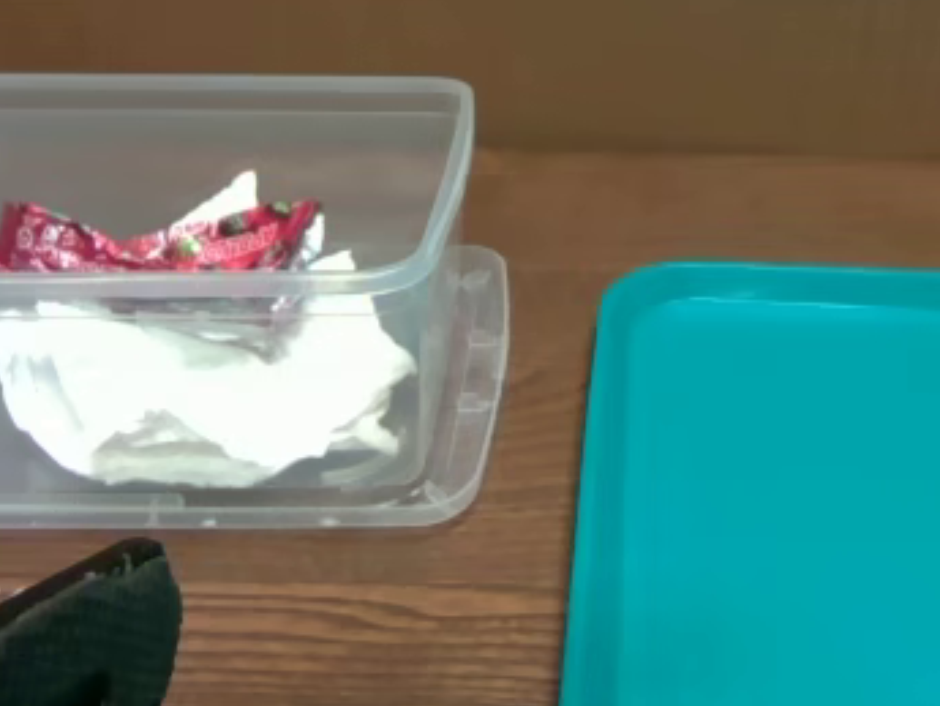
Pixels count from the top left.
> By how much, and which way, is the white napkin at pixel 151,404 off to the side of the gripper? (in millimetres)
Left by 157 mm.
> What's the approach distance from the fingertips to the red wrapper at pixel 42,243? (in millimetres)
Approximately 247 mm.
> From this vantage point, how far off is the white napkin at pixel 151,404? (in millimetres)
Approximately 304 mm.
> How far forward is the teal tray at pixel 870,432, measured from the fingertips along where the gripper points? (in millimetres)
Approximately 231 mm.
